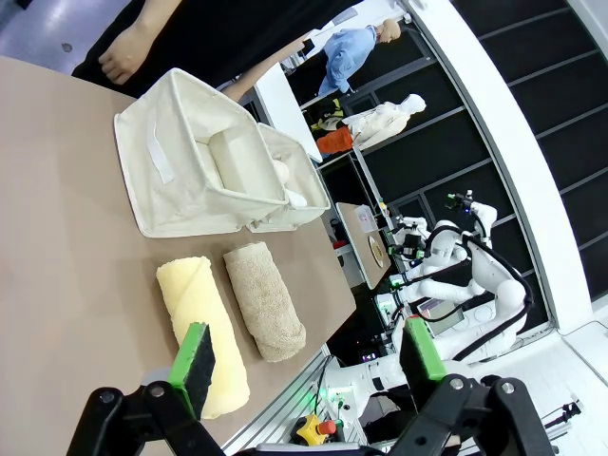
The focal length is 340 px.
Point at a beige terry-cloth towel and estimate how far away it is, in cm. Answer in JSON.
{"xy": [275, 327], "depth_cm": 55.9}
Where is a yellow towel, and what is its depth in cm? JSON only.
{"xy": [191, 294], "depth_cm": 41.7}
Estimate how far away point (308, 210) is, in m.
0.814
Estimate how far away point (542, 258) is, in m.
3.339
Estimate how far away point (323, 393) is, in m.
1.006
